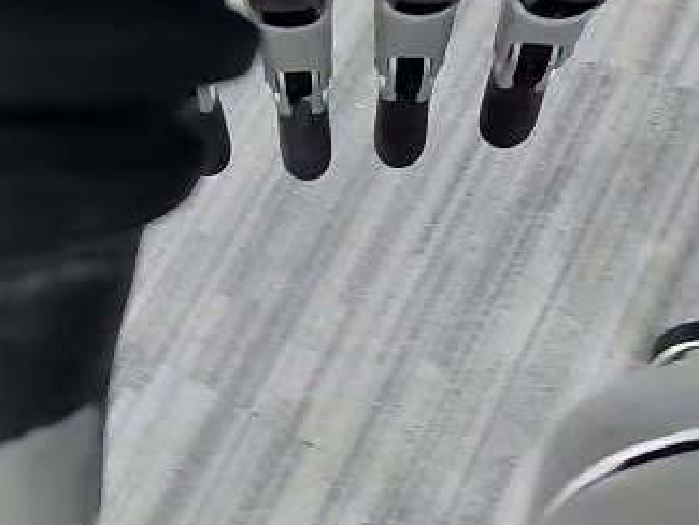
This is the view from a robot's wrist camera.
Input: Measure the straight-line distance from the spot at x=269, y=259 to the spot at x=203, y=132. Answer in metres. Leave out the unit.
Output: 0.603
Input: hey which is further back, the spot at x=648, y=285 or the spot at x=203, y=132
Output: spot at x=648, y=285
Input: Give me the range from the camera to the spot at x=226, y=517. Answer in metres. Leave out the unit.
Output: 0.586
